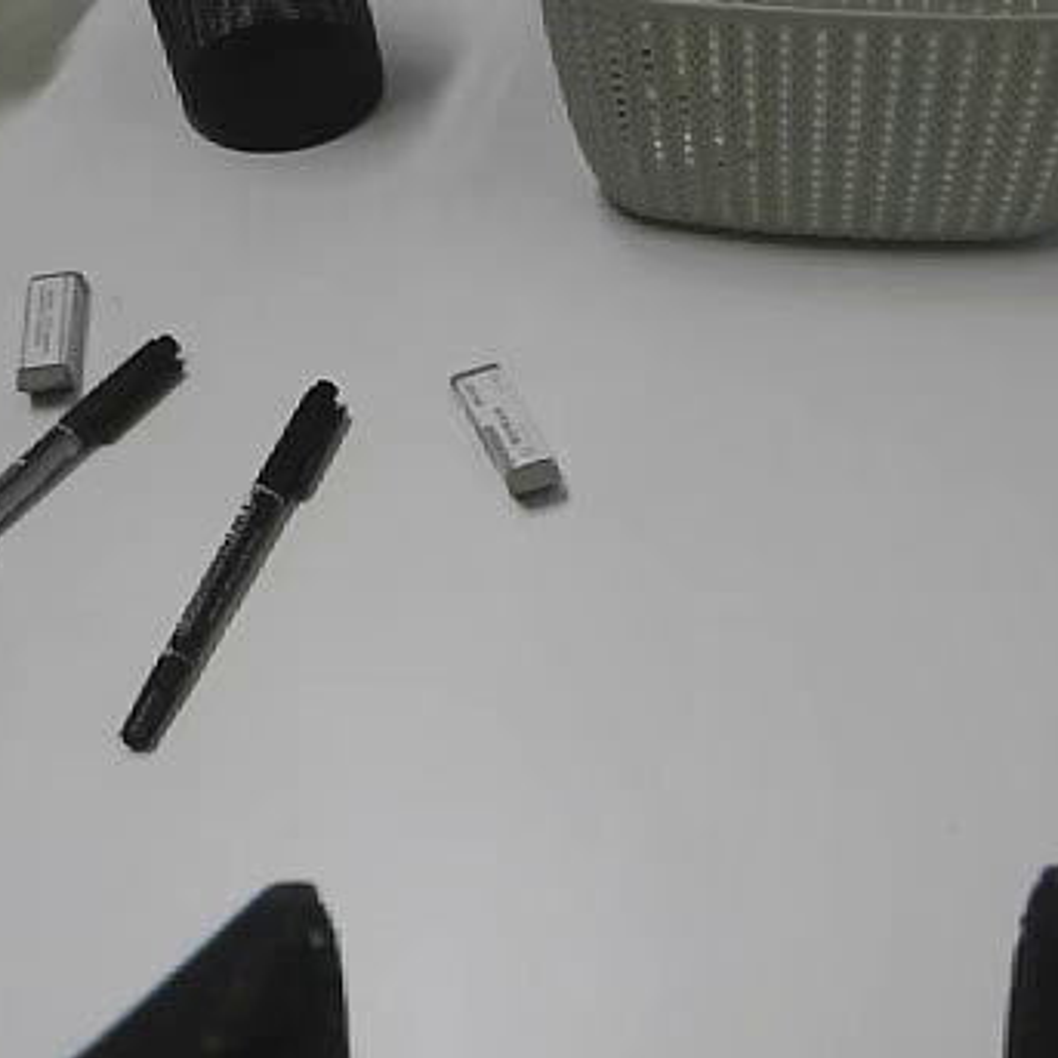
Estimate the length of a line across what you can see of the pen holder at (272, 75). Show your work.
Real span ~ 7.4 cm
Edges: (174, 75), (380, 75)
Span in the image = 380 - 174 = 206 px
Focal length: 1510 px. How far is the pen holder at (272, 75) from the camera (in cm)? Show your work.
Distance = focal length * real span / span in the image = 1510 * 7.4 / 206 = 54.2 cm
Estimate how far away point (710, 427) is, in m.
0.475
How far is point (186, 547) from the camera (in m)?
0.449
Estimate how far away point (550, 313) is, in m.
0.509
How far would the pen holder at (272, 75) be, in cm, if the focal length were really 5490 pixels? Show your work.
Distance = focal length * real span / span in the image = 5490 * 7.4 / 206 = 197.2 cm
